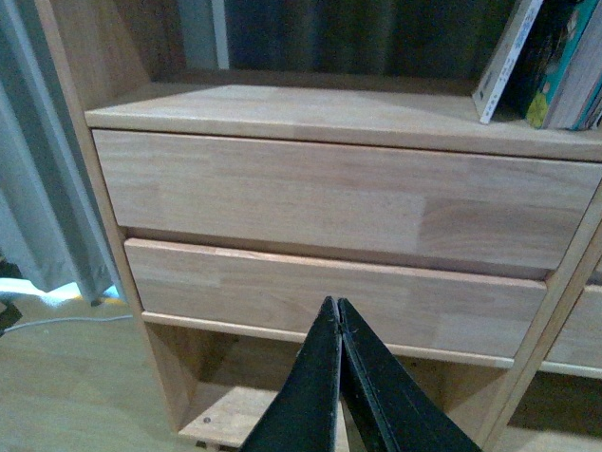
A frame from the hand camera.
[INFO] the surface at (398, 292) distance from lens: 48.5 cm
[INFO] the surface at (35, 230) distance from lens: 110.1 cm
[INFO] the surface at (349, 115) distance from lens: 42.6 cm
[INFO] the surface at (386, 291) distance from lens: 48.6 cm
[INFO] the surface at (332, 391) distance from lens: 6.7 cm
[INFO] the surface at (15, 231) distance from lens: 107.9 cm
